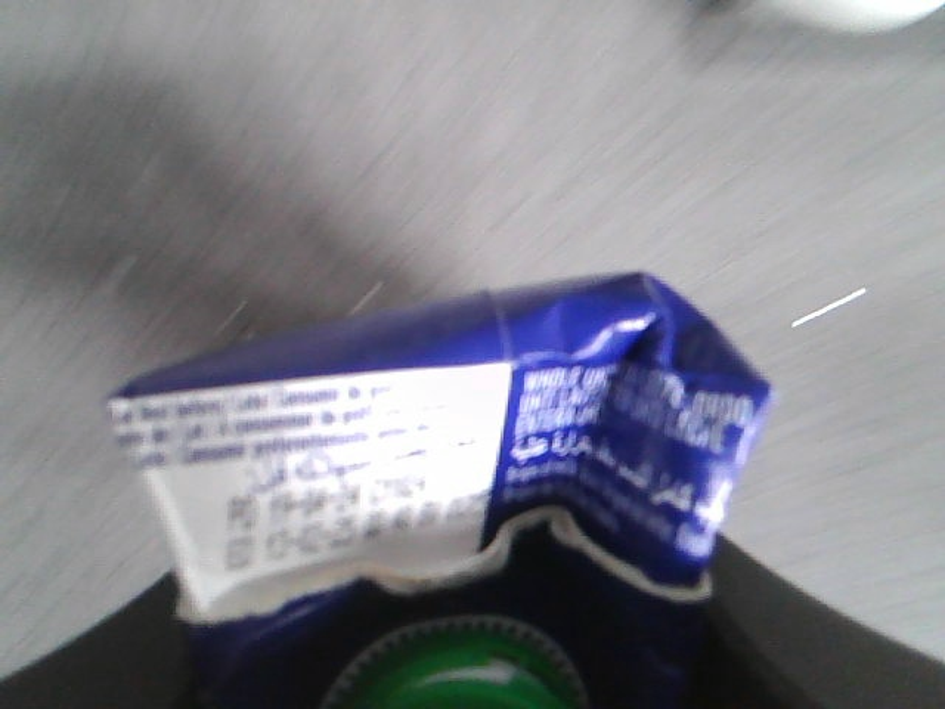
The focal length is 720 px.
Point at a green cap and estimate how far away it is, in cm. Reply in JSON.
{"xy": [464, 660], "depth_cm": 7.3}
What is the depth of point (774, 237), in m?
0.334
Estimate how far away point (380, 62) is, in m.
0.339
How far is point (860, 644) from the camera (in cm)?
6.5
